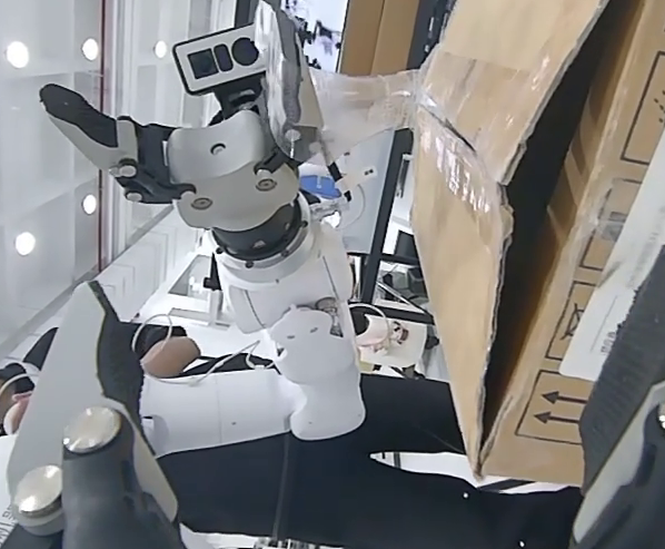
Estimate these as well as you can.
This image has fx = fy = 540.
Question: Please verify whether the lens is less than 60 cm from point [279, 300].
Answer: Yes.

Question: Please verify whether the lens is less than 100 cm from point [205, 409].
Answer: Yes.

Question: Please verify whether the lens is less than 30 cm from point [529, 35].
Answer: Yes.

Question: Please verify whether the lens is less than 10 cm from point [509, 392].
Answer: No.

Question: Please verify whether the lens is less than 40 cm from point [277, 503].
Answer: No.

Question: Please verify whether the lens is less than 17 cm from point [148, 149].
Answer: No.

